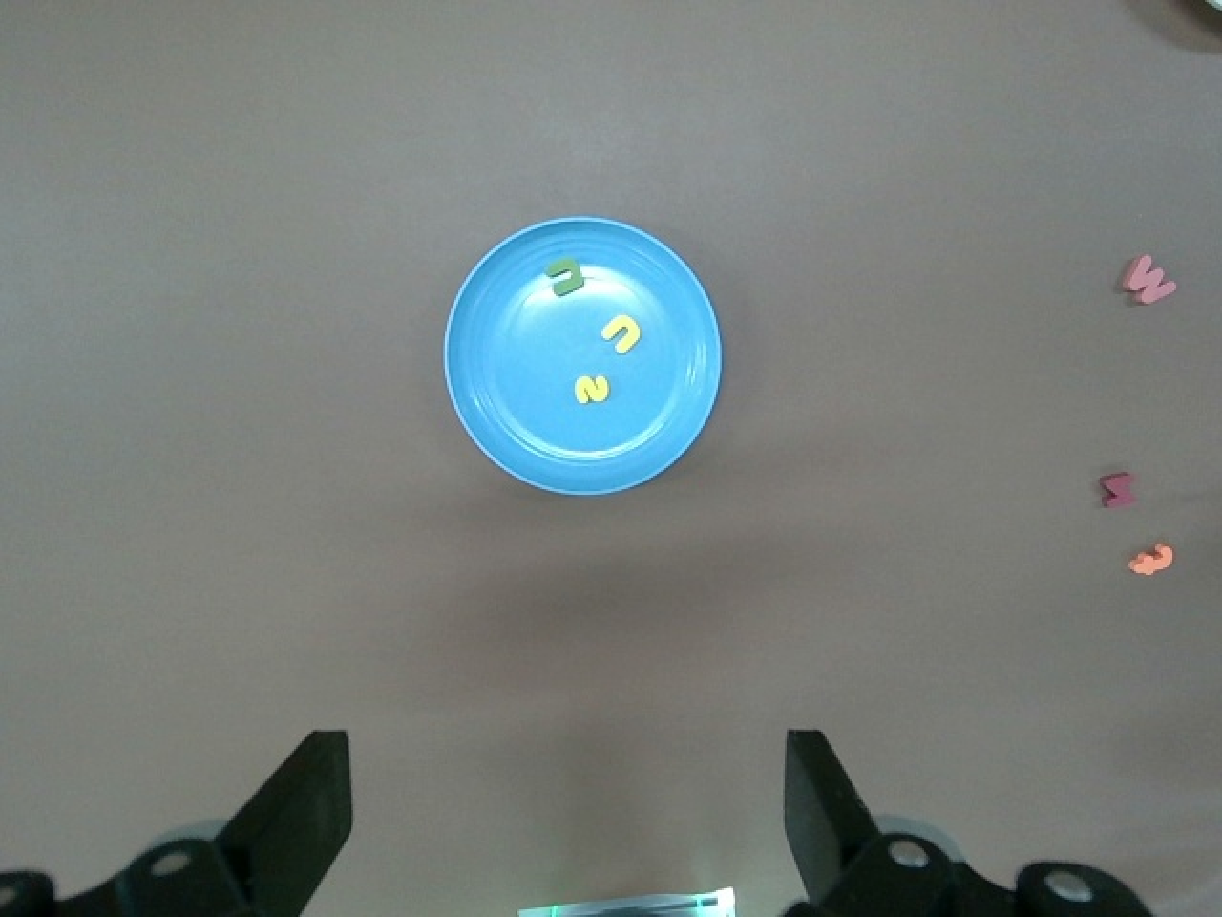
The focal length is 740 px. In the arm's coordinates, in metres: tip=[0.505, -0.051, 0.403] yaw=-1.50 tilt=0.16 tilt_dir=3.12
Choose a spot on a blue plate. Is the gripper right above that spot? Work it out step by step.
Blue plate: at (579, 402)
Spot straight below the gripper: (610, 416)
Offset right in the image ≈ -0.022 m
Offset up in the image ≈ 0.012 m
Image right, in the arm's axes = (cos(yaw), sin(yaw)) = (cos(-1.50), sin(-1.50)) = (0.071, -0.997)
Image up, in the arm's axes = (-sin(yaw), cos(yaw)) = (0.997, 0.071)
Move = offset right × image right + offset up × image up = -0.022 × (0.071, -0.997) + 0.012 × (0.997, 0.071) = (0.010, 0.023) m
Target = tip + move = (0.505, -0.051) + (0.010, 0.023) = (0.515, -0.028) m
Distance to move = √(0.010² + 0.023²) = 0.025 m
Lined up (within 0.02 m)? 0.025 ≥ 0.02, so no
